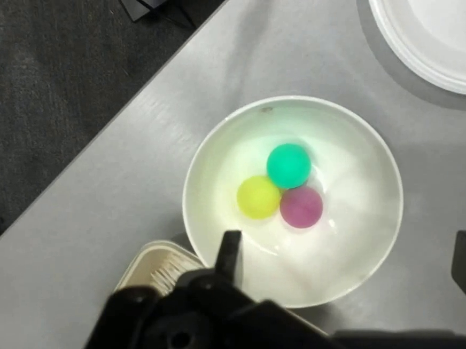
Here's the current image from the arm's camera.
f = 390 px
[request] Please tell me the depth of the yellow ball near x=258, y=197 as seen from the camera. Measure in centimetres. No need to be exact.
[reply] 35 cm
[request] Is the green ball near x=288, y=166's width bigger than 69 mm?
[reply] no
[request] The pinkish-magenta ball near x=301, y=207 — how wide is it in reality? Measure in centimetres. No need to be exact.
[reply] 4 cm
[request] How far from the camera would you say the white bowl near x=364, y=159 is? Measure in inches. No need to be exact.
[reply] 13 in
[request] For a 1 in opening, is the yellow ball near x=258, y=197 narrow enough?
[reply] no
